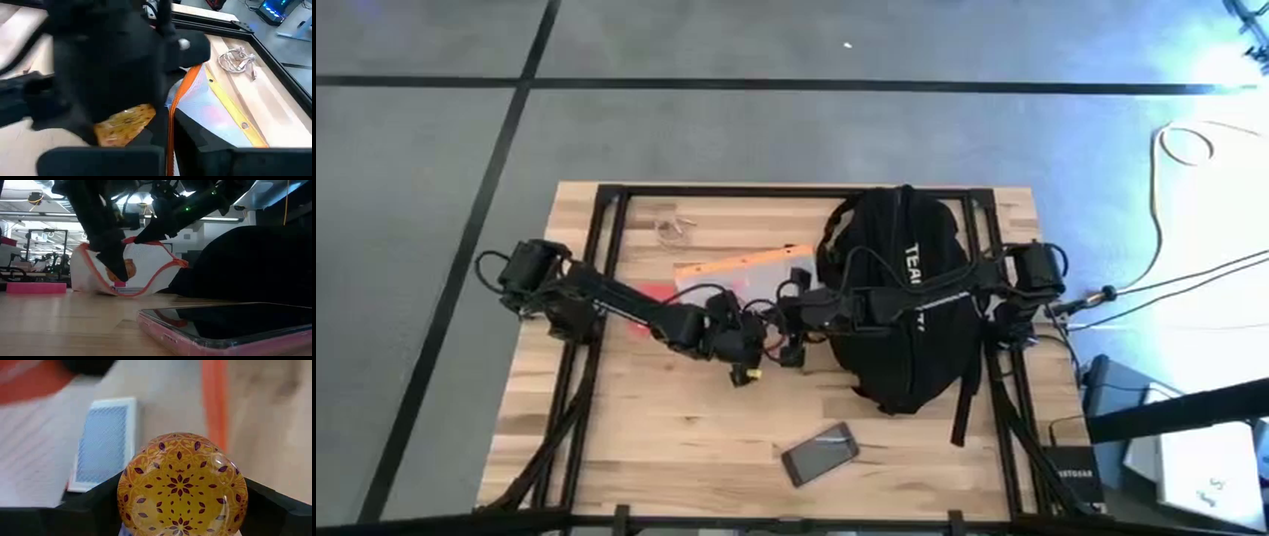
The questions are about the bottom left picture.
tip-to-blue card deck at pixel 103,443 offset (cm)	6.8 to the left, 0.4 up and 6.3 forward
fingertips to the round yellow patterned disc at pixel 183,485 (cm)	4.1
